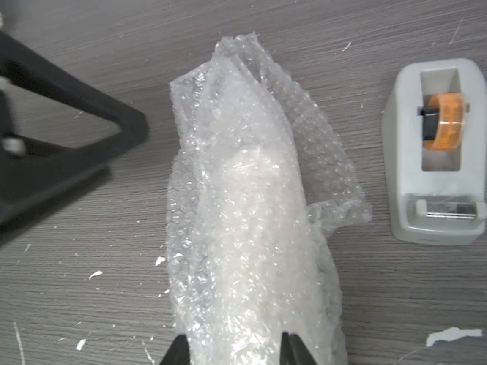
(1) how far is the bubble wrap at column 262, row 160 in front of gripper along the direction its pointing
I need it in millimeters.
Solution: Roughly 104 mm
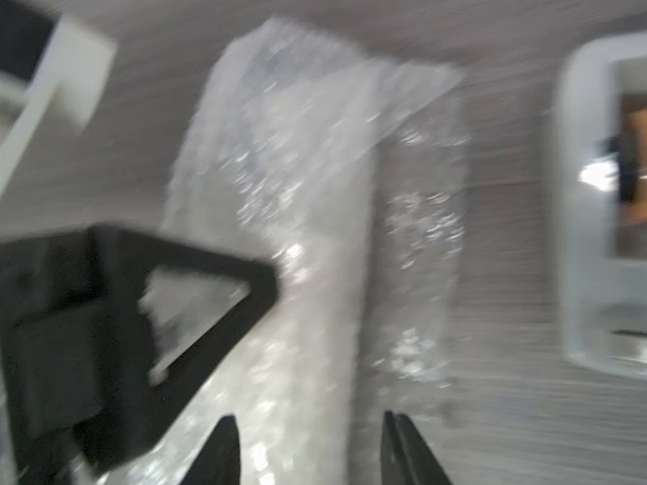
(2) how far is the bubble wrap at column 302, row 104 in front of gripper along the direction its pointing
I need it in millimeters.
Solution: Roughly 124 mm
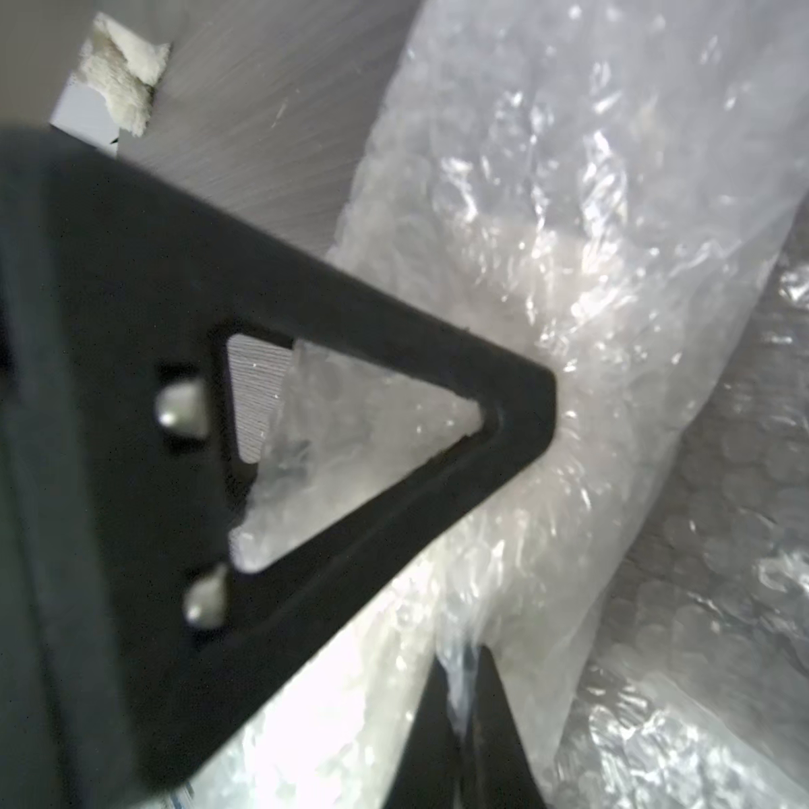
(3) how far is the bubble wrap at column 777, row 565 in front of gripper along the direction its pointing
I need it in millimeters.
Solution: Roughly 17 mm
